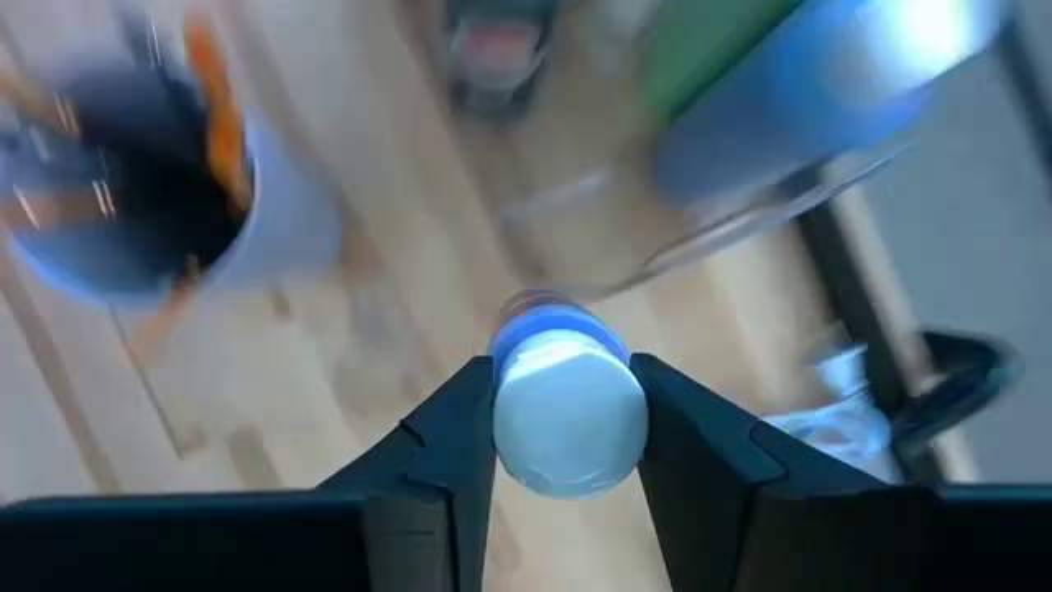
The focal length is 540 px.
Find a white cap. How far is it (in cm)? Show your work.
Position in the image: (571, 400)
Opposite edges: (570, 331), (570, 499)
Apparent size = 499 - 331 = 168 px
Actual size ≈ 2.9 cm
Depth = focal length * actual size / apparent size = 540 * 2.9 / 168 = 9.3 cm
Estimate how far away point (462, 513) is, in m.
0.070
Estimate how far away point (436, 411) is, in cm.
7.9
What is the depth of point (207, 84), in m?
0.129
